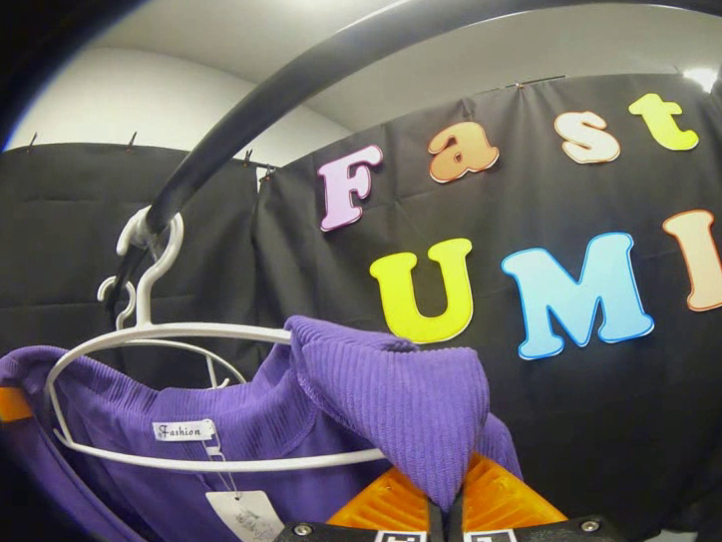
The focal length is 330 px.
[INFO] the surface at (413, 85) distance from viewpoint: 2695 millimetres.
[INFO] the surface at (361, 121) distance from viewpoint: 3334 millimetres.
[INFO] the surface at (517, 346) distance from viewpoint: 761 millimetres.
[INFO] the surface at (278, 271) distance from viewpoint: 1296 millimetres.
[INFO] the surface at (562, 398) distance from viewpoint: 647 millimetres.
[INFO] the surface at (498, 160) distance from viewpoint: 905 millimetres.
